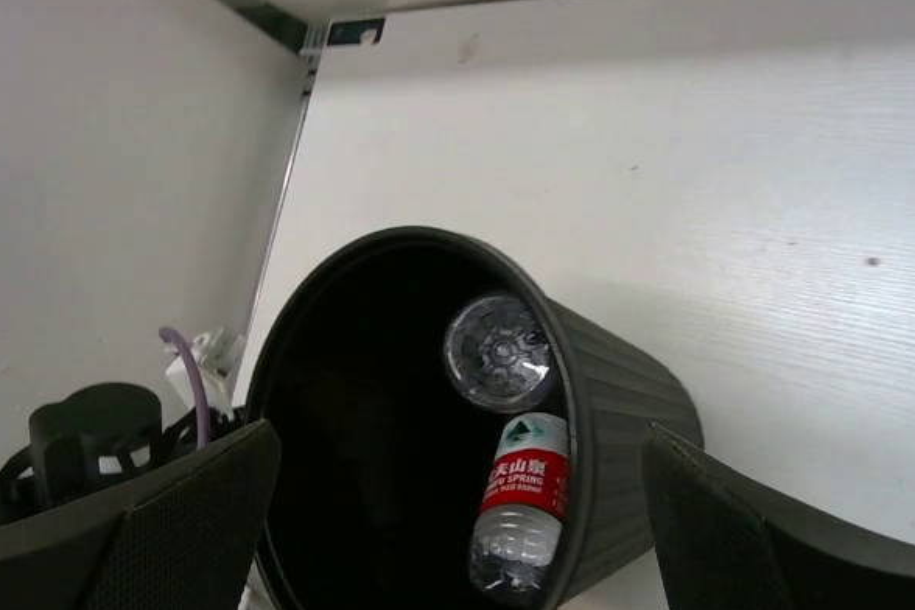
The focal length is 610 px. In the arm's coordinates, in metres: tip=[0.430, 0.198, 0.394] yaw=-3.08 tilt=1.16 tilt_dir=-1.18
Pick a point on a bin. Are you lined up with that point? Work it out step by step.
Bin: pixel (386, 452)
Going straight down, the gripper lands at: (771, 457)
Gap right in the image ≈ -0.222 m
Gap up in the image ≈ 0.002 m
Image right, in the arm's axes = (cos(yaw), sin(yaw)) = (cos(-3.08), sin(-3.08)) = (-0.998, -0.062)
Image up, in the arm's axes = (-sin(yaw), cos(yaw)) = (0.062, -0.998)
Move = gap right × image right + gap up × image up = -0.222 × (-0.998, -0.062) + 0.002 × (0.062, -0.998) = (0.222, 0.012) m
New position = tip + move = (0.430, 0.198) + (0.222, 0.012) = (0.652, 0.210) m
Distance to move = √(0.222² + 0.012²) = 0.222 m
Lined up (within 0.02 m)? 0.222 ≥ 0.02, so no
